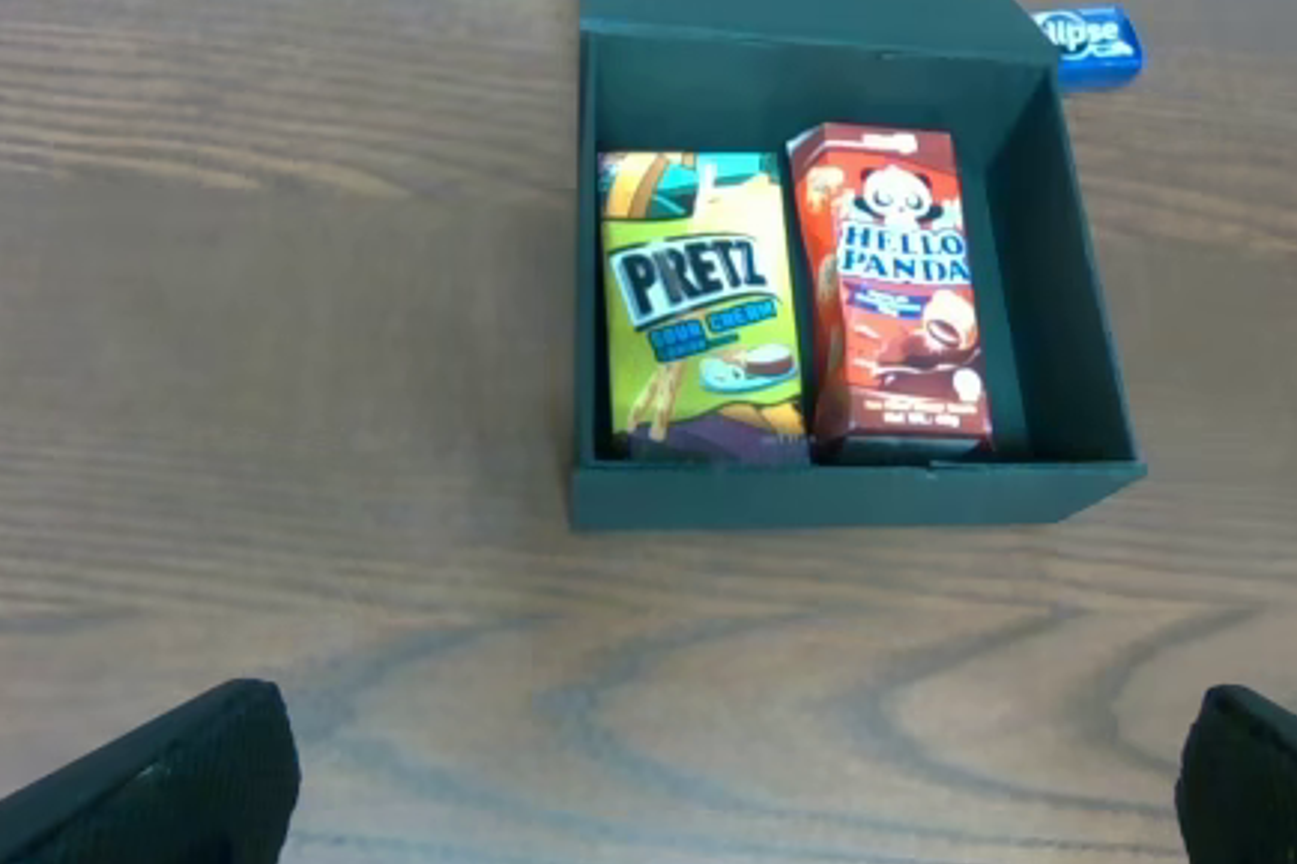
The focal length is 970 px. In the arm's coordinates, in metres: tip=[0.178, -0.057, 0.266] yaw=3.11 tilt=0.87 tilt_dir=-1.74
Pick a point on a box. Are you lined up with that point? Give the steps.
Box: pixel (793, 4)
Where the gripper would land if lowered vertically: (598, 788)
Error right in the picture ≈ 0.059 m
Error up in the picture ≈ 0.310 m
Picture right, in the arm's axes = (cos(yaw), sin(yaw)) = (cos(3.11), sin(3.11)) = (-1.000, 0.032)
Picture up, in the arm's axes = (-sin(yaw), cos(yaw)) = (-0.032, -1.000)
Move = error right · picture right + error up · picture up = 0.059 · (-1.000, 0.032) + 0.310 · (-0.032, -1.000) = (-0.069, -0.308) m
Goal = tip + move = (0.178, -0.057) + (-0.069, -0.308) = (0.109, -0.365) m
Distance to move = √((-0.069)² + (-0.308)²) = 0.316 m
Lined up (within 0.02 m)? 0.316 ≥ 0.02, so no
